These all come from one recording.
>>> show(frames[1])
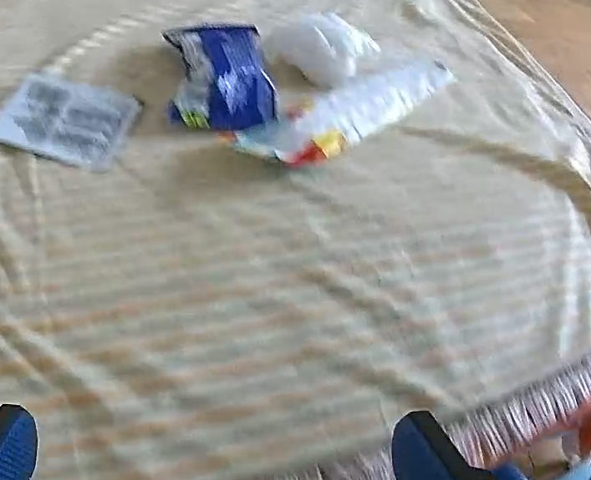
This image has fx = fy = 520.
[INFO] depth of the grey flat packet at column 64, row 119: 10.5 inches
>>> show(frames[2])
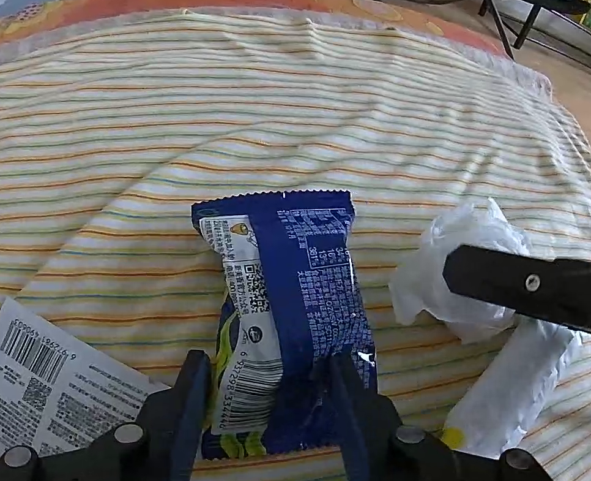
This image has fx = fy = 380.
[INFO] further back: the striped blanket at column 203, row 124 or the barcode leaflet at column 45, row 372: The striped blanket
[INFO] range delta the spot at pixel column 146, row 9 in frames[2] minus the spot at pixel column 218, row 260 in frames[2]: 5.6 inches
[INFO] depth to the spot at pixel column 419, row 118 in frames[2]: 8.9 inches
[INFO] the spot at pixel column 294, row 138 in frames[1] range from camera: 11.0 inches
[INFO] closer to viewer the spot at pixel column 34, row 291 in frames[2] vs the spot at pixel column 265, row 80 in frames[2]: The spot at pixel column 34, row 291 in frames[2]
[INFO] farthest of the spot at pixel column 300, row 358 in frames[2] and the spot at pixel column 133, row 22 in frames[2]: The spot at pixel column 133, row 22 in frames[2]
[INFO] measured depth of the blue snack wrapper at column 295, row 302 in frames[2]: 4.5 inches
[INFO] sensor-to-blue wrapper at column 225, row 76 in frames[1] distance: 11.3 inches
